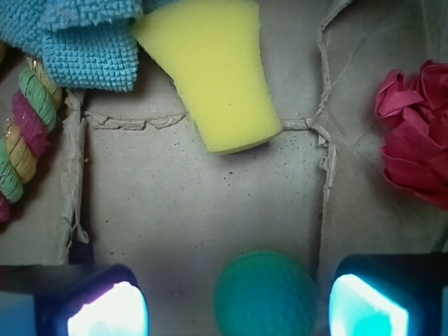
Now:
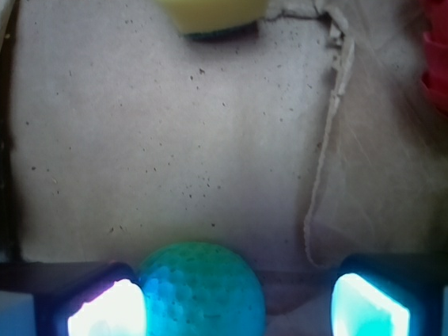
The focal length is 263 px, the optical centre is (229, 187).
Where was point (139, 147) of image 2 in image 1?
[190, 231]
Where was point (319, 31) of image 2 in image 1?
[310, 137]
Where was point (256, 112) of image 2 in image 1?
[272, 197]
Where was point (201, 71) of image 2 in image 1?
[231, 173]
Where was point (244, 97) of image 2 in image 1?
[262, 188]
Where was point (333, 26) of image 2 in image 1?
[320, 136]
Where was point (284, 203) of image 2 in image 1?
[299, 260]
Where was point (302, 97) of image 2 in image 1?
[303, 182]
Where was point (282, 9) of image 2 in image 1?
[284, 126]
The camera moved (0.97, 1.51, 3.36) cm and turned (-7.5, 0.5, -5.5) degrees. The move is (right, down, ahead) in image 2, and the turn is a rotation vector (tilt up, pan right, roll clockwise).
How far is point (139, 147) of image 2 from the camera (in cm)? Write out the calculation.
Same point in image 1: (190, 231)
Lens distortion: small
Without the rotation = (190, 231) rotated by (7.5, -0.5, 5.5) degrees = (186, 192)
Disparity in x = 186 - 139 = 47 px
Pixels from centre = 186 - 229 = -43 px
Depth = (focal length * move right - pixels from centre * move ahead) / disparity = (263 * 0.97 - (-43) * 3.36) / 47 = (255.11 - (-144.48)) / 47 = 399.59 / 47 = 8.5 cm
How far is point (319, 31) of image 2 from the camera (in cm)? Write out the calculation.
Same point in image 1: (310, 137)
Lens distortion: too large to triangulate
Depth by eye ≈ 8.0 cm
